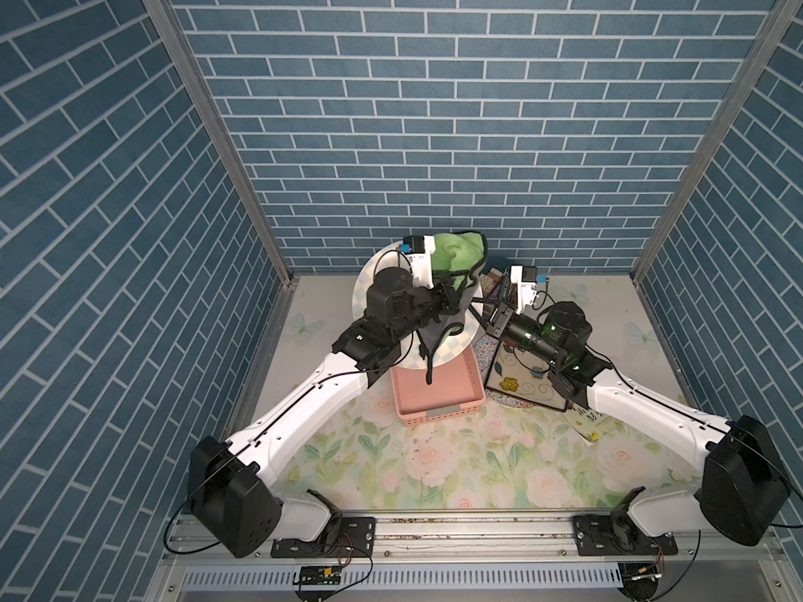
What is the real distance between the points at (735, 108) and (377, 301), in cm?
93.1
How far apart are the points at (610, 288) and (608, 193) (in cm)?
32.6
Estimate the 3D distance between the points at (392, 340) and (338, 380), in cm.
10.3
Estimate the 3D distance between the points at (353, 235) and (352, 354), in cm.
68.7
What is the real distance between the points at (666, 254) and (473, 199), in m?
0.618
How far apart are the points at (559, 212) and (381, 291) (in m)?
0.747
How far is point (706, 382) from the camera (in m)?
0.951
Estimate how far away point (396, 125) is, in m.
0.892
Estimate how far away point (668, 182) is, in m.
1.021
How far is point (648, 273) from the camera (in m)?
1.234
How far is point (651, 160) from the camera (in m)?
0.967
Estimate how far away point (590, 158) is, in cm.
95.7
